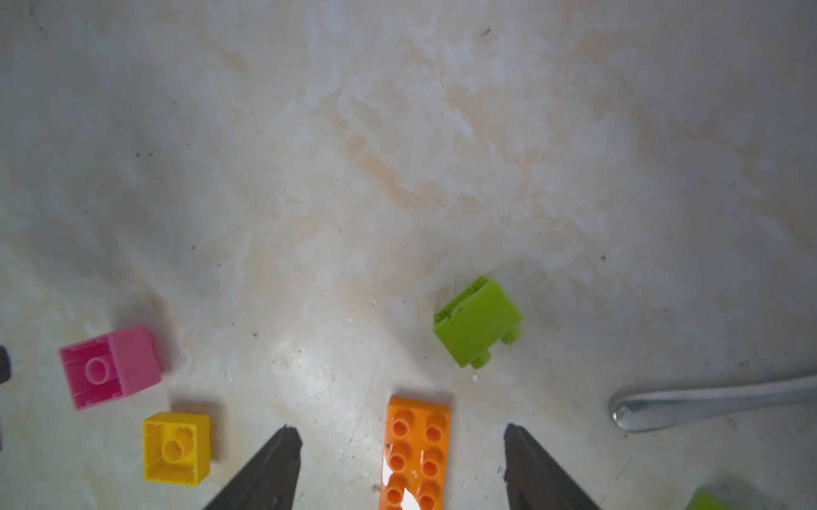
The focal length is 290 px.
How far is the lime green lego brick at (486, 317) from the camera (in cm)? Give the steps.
True size ≈ 3.1 cm
Edges: (447, 348), (509, 299)
Size in pixels = √((509 - 447)² + (348 - 299)²) = 79 px
Depth = focal length × true size / size in pixels = 290 × 3.1 / 79 = 11.4 cm
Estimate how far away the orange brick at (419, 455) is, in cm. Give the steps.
True size ≈ 3.1 cm
Edges: (384, 453), (447, 458)
Size in pixels = √((447 - 384)² + (458 - 453)²) = 63 px
Depth = focal length × true size / size in pixels = 290 × 3.1 / 63 = 14.3 cm
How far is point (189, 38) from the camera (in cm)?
15.6
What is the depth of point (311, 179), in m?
0.152
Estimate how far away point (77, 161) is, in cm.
16.8
